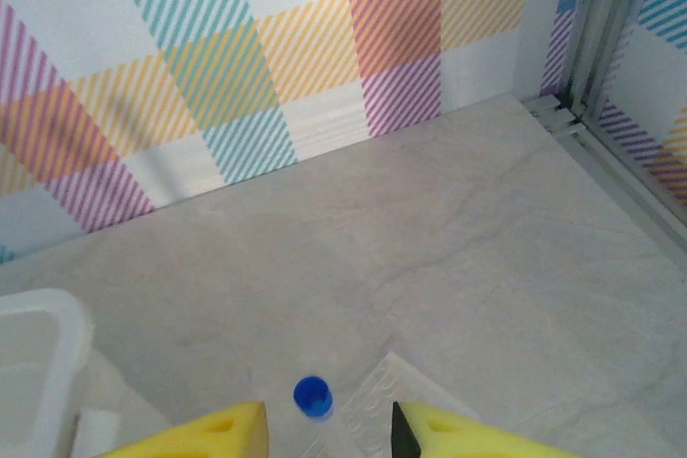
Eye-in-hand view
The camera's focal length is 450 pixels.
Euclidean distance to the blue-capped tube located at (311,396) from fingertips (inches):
4.2
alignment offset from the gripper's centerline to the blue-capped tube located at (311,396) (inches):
left 0.3 and down 2.7
